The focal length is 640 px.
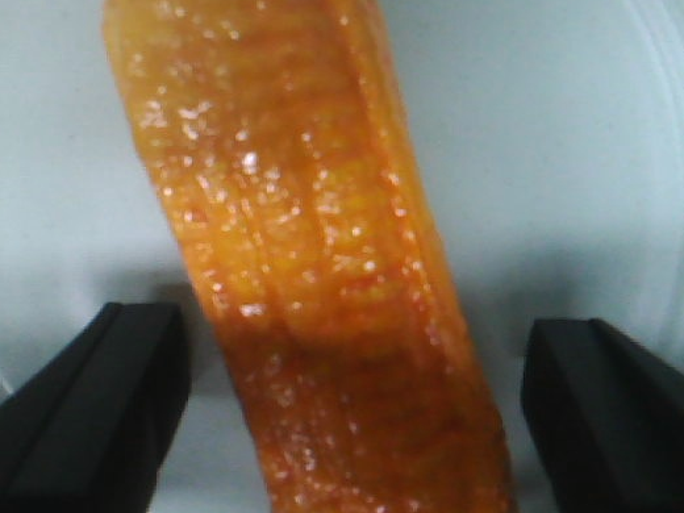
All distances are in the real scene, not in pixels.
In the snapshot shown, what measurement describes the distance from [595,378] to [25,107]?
0.106 meters

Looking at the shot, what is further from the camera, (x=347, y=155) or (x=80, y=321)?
(x=80, y=321)

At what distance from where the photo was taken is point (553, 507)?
0.412 feet

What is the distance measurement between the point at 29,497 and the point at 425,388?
51 millimetres

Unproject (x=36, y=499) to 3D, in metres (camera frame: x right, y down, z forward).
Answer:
(-0.032, 0.026, 0.072)

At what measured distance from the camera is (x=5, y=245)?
0.390ft

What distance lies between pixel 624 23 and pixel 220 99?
8.0cm

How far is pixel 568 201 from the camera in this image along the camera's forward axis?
0.125 m

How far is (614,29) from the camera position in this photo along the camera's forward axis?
0.119 m

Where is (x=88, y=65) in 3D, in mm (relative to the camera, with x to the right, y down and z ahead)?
(-46, -35, 117)

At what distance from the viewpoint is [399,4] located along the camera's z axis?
118mm

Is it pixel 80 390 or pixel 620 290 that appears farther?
pixel 620 290

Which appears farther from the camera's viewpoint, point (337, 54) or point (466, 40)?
point (466, 40)

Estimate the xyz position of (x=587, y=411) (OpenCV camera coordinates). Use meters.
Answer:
(0.032, 0.020, 0.087)

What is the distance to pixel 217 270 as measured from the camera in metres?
0.092

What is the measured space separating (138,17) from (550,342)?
0.250 ft

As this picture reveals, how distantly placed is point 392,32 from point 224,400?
76mm

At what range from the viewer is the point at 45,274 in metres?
0.120

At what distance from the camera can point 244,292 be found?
9.2 centimetres

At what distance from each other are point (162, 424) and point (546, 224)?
0.255 feet

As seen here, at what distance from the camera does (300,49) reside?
86 mm
